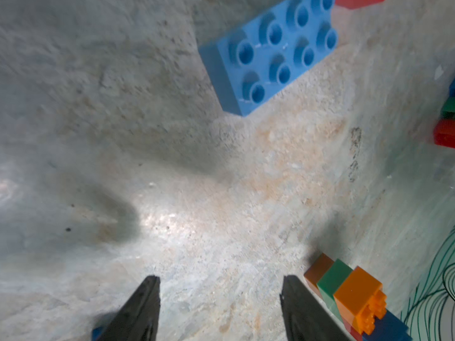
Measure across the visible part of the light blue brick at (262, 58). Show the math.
Real size ≈ 6.5 cm
Edge pixels: (213, 86), (330, 20)
Size in pixels = √((330 - 213)² + (86 - 20)²) = 134 px
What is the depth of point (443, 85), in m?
0.238
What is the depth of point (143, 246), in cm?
11.4
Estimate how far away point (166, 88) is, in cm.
9.4
